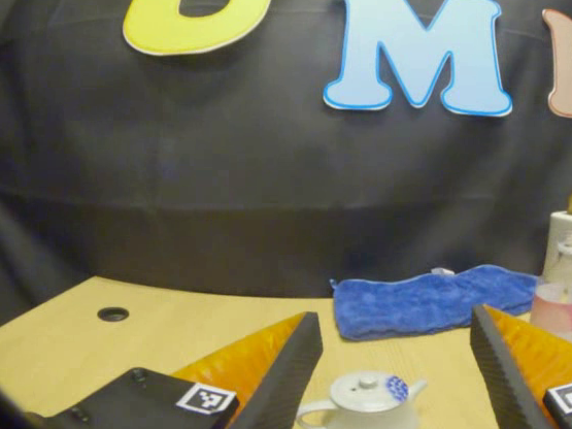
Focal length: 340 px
Operator: In the actual world, the spot at (277, 345) is how far from the spot at (163, 168)? [mm] No need to be exact. Format: JSON
Robot: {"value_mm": 696}
Operator: Estimate depth: the spot at (138, 322). [mm] No need to be exact. Format: JSON
Robot: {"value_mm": 635}
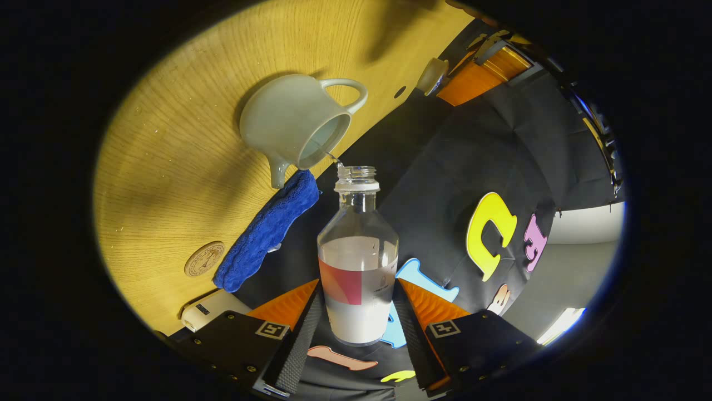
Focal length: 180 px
Operator: In the actual world, the spot at (355, 330) is how far from the spot at (300, 83)? [mm] No need to be exact. Format: JSON
Robot: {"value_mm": 215}
Operator: Estimate depth: the spot at (300, 87). [mm] No need to be exact. Format: JSON
Robot: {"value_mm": 87}
